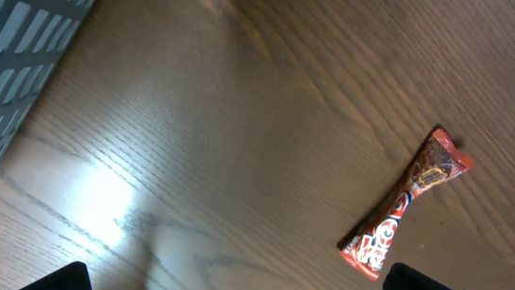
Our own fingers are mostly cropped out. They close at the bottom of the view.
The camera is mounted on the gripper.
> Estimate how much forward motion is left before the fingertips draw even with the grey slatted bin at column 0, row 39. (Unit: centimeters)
9.2 centimeters from the fingertips.
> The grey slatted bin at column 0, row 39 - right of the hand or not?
No.
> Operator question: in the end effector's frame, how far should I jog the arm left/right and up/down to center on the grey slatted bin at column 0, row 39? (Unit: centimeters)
Move the gripper 11.5 centimeters to the left and 6.5 centimeters up.
